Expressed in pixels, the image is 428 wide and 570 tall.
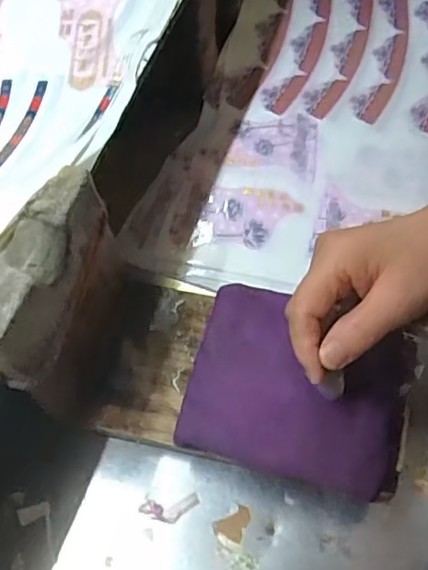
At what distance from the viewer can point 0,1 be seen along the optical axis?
49.0 centimetres

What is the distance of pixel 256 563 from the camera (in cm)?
40.3

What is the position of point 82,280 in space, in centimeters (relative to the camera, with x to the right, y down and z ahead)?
(-8.2, -0.3, 38.8)

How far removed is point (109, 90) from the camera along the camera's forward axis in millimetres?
426

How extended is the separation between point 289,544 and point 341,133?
36.4 centimetres

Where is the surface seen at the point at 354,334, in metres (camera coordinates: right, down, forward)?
(0.080, 0.028, 0.335)

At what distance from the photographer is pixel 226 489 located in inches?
16.63

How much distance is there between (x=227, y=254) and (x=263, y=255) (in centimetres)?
3.0

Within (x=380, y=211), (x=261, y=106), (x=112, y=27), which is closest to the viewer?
(x=112, y=27)

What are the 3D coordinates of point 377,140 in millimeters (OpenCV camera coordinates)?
(157, -139, 560)

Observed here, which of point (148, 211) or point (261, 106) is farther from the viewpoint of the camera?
point (261, 106)

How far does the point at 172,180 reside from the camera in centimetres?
56.3

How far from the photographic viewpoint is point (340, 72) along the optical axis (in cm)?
62.1

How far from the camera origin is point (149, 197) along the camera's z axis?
21.73 inches

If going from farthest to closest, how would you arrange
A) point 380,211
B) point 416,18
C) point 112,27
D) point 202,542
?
1. point 416,18
2. point 380,211
3. point 112,27
4. point 202,542

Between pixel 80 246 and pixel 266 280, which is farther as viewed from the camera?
pixel 266 280

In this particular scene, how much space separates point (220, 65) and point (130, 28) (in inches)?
6.56

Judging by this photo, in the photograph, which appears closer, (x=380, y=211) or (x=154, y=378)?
(x=154, y=378)

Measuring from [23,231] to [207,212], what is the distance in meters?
0.21

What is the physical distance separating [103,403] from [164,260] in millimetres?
132

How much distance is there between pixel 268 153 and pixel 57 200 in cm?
26.8

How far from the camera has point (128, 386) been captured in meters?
0.44

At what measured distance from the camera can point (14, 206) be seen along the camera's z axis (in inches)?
15.07
